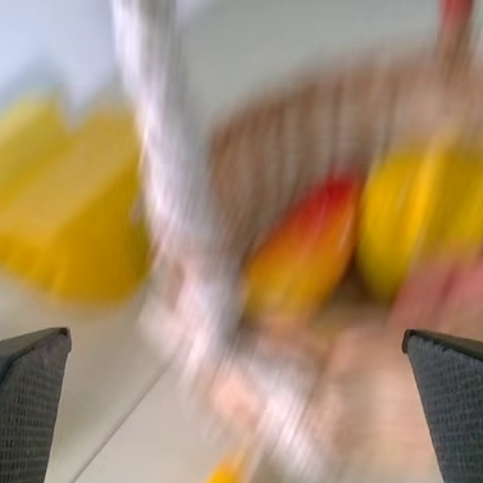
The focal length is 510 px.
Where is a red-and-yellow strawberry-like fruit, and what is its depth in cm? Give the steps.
Location: (297, 265)
Edge pixels: (279, 224), (341, 278)
Apparent size = √((341 − 279)² + (278 − 224)²) = 82 px
True size ≈ 4.7 cm
Depth = focal length × true size / apparent size = 510 × 4.7 / 82 = 29.2 cm
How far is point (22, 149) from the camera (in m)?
0.396
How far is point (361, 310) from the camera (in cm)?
27.6
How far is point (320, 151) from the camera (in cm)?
30.2
